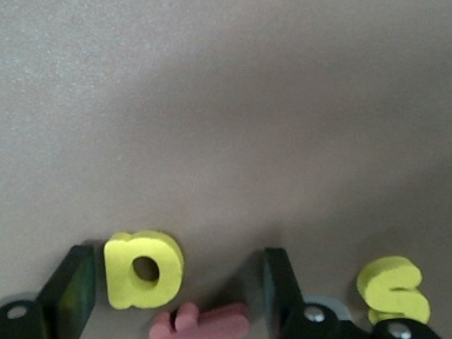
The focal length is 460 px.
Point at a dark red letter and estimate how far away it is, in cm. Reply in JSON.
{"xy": [199, 328], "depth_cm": 14.9}
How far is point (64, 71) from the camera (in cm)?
15.2
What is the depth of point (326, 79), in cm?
15.1
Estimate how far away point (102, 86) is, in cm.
15.3
